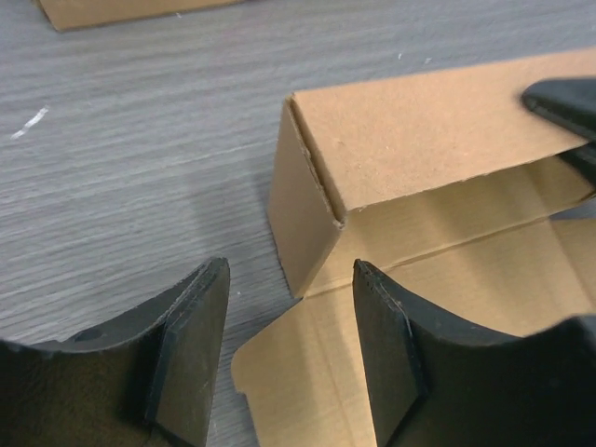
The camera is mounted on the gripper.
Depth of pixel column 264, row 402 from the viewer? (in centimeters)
17.2 cm.

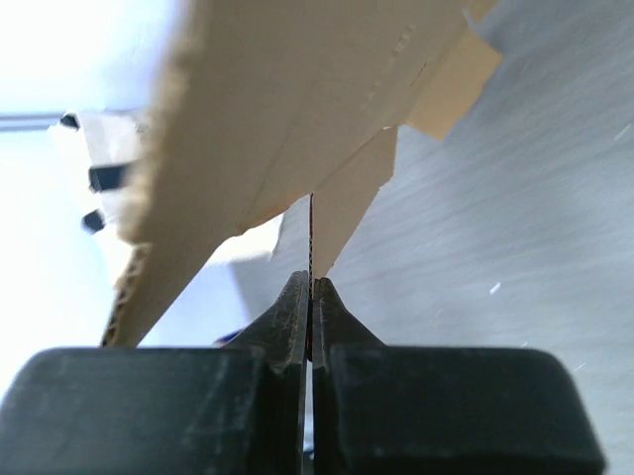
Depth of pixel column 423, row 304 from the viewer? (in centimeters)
46.4 cm.

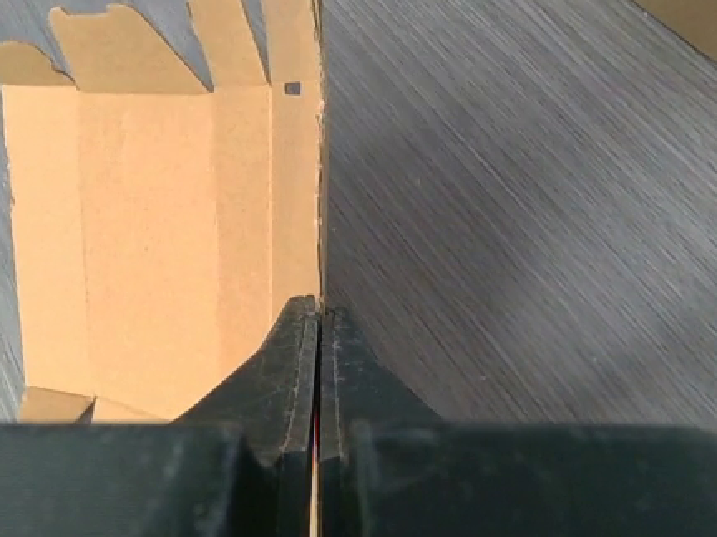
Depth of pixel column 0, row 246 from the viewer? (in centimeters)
41.3 cm.

